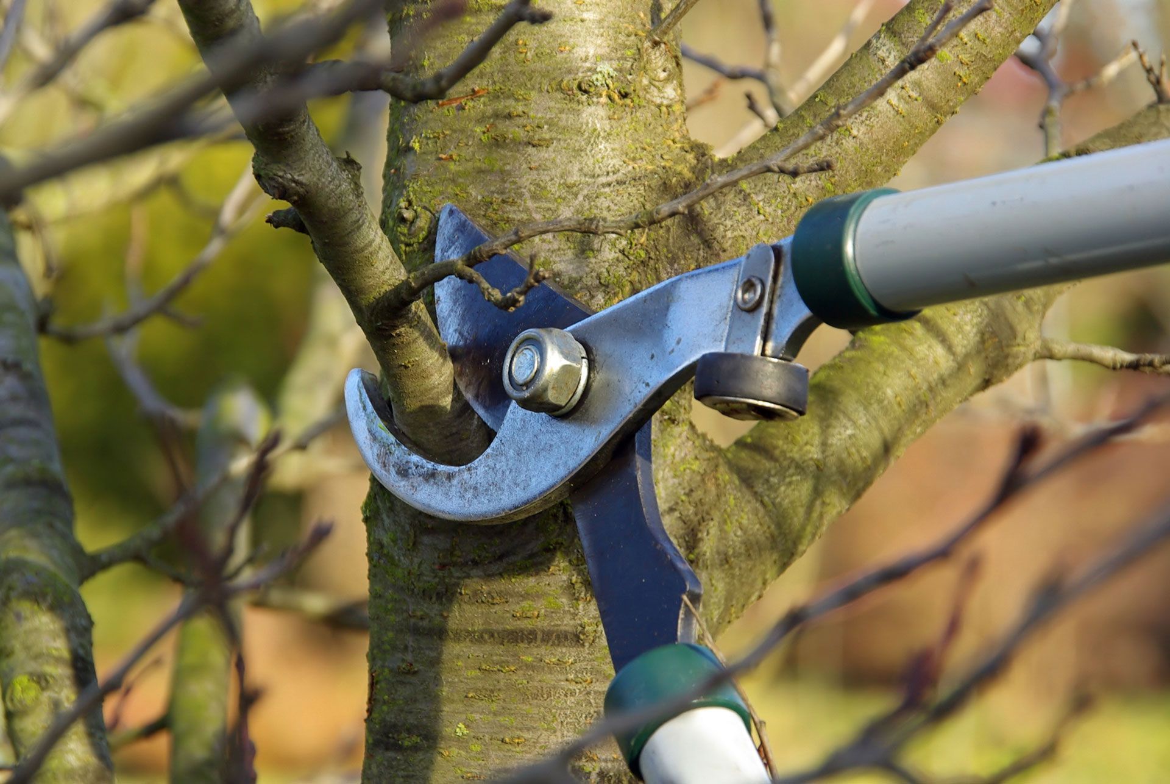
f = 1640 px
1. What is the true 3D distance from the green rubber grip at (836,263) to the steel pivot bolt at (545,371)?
around 109 mm
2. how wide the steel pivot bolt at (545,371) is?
around 28 mm
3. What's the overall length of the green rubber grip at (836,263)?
around 37 mm
